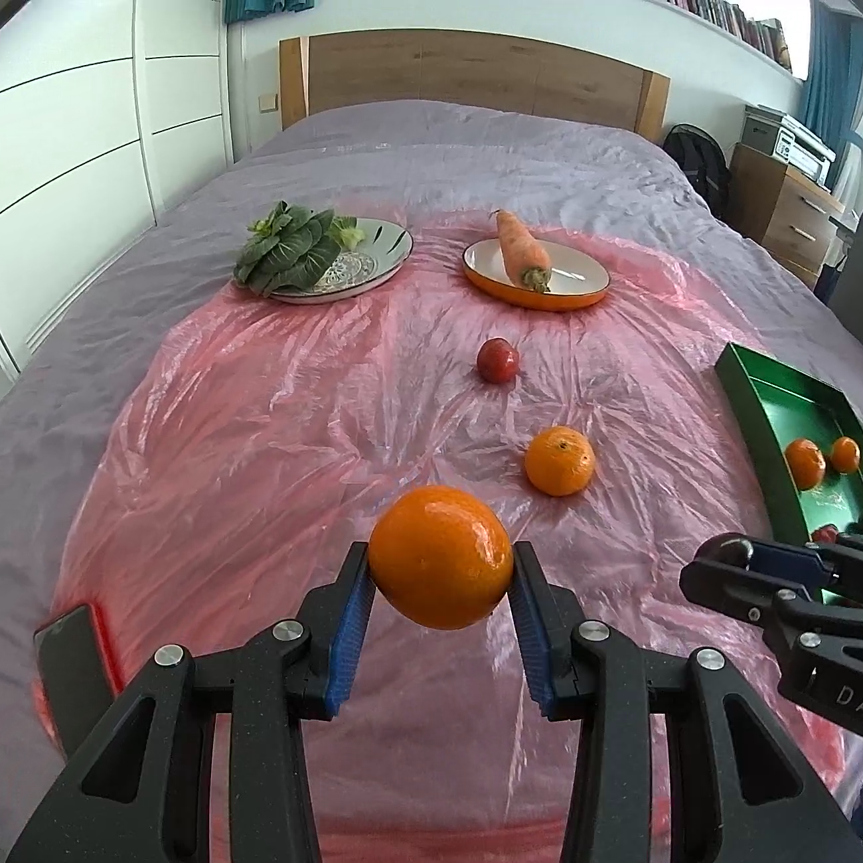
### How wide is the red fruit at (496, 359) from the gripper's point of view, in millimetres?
approx. 33 millimetres

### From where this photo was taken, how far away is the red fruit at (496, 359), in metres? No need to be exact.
approx. 0.30 metres

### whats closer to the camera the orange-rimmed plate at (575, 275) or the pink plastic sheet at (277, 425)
the pink plastic sheet

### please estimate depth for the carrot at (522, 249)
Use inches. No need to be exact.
approx. 15 inches

